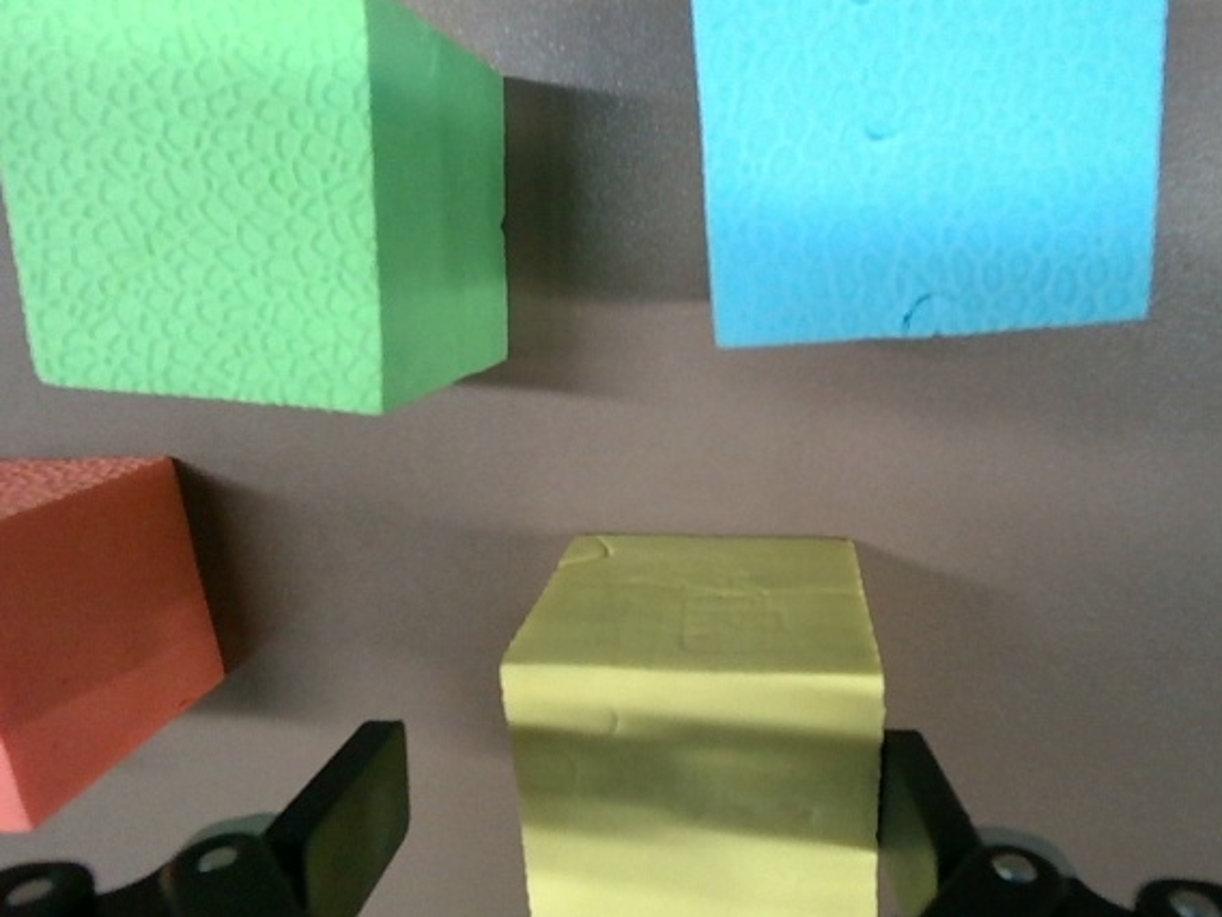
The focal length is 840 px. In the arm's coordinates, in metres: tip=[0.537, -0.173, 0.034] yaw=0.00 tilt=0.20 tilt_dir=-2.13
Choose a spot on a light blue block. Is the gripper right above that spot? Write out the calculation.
Light blue block: at (926, 128)
Where the gripper would land: (642, 774)
Error right in the picture ≈ 0.046 m
Error up in the picture ≈ 0.115 m
Picture right, in the arm's axes = (cos(yaw), sin(yaw)) = (cos(0.00), sin(0.00)) = (1.000, 0.000)
Picture up, in the arm's axes = (-sin(yaw), cos(yaw)) = (0.000, 1.000)
Move = error right · picture right + error up · picture up = 0.046 · (1.000, 0.000) + 0.115 · (0.000, 1.000) = (0.046, 0.115) m
New position = tip + move = (0.537, -0.173) + (0.046, 0.115) = (0.583, -0.058) m
Distance to move = √(0.046² + 0.115²) = 0.124 m
Lined up (within 0.02 m)? 0.124 ≥ 0.02, so no
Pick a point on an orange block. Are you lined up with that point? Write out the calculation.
Orange block: at (87, 623)
Where the gripper would land: (642, 774)
Error right in the picture ≈ -0.121 m
Error up in the picture ≈ 0.025 m
Picture right, in the arm's axes = (cos(yaw), sin(yaw)) = (cos(0.00), sin(0.00)) = (1.000, 0.000)
Picture up, in the arm's axes = (-sin(yaw), cos(yaw)) = (0.000, 1.000)
Move = error right · picture right + error up · picture up = -0.121 · (1.000, 0.000) + 0.025 · (0.000, 1.000) = (-0.121, 0.025) m
New position = tip + move = (0.537, -0.173) + (-0.121, 0.025) = (0.416, -0.148) m
Distance to move = √((-0.121)² + 0.025²) = 0.124 m
Lined up (within 0.02 m)? 0.124 ≥ 0.02, so no
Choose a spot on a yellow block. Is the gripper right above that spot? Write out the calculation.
Yellow block: at (700, 763)
Where the gripper would land: (642, 774)
Error right in the picture ≈ 0.014 m
Error up in the picture ≈ 0.017 m
Picture right, in the arm's axes = (cos(yaw), sin(yaw)) = (cos(0.00), sin(0.00)) = (1.000, 0.000)
Picture up, in the arm's axes = (-sin(yaw), cos(yaw)) = (0.000, 1.000)
Move = error right · picture right + error up · picture up = 0.014 · (1.000, 0.000) + 0.017 · (0.000, 1.000) = (0.014, 0.017) m
New position = tip + move = (0.537, -0.173) + (0.014, 0.017) = (0.551, -0.156) m
Distance to move = √(0.014² + 0.017²) = 0.022 m
Lined up (within 0.02 m)? 0.022 ≥ 0.02, so no
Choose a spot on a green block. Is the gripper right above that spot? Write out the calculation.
Green block: at (237, 181)
Where the gripper would land: (642, 774)
Error right in the picture ≈ -0.052 m
Error up in the picture ≈ 0.112 m
Picture right, in the arm's axes = (cos(yaw), sin(yaw)) = (cos(0.00), sin(0.00)) = (1.000, 0.000)
Picture up, in the arm's axes = (-sin(yaw), cos(yaw)) = (0.000, 1.000)
Move = error right · picture right + error up · picture up = -0.052 · (1.000, 0.000) + 0.112 · (0.000, 1.000) = (-0.052, 0.112) m
New position = tip + move = (0.537, -0.173) + (-0.052, 0.112) = (0.485, -0.061) m
Distance to move = √((-0.052)² + 0.112²) = 0.123 m
Lined up (within 0.02 m)? 0.123 ≥ 0.02, so no
